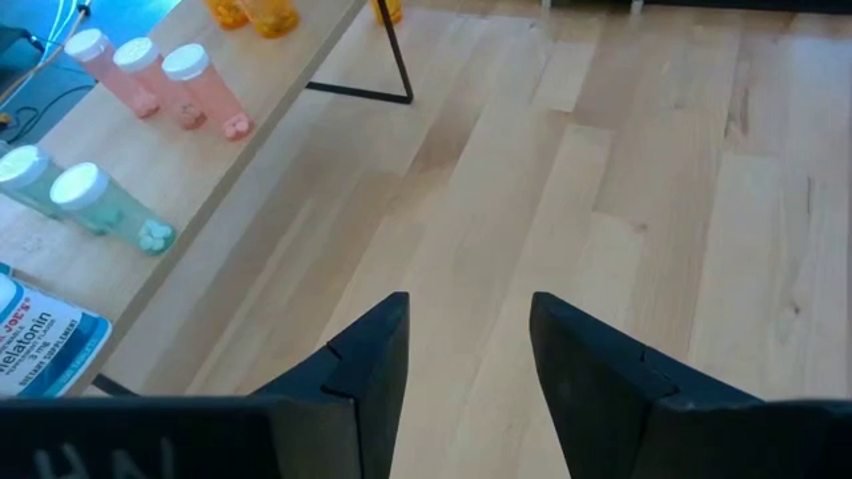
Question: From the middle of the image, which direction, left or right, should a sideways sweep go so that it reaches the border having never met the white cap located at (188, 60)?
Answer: right

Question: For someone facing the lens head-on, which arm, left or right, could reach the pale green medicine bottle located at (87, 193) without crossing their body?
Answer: right

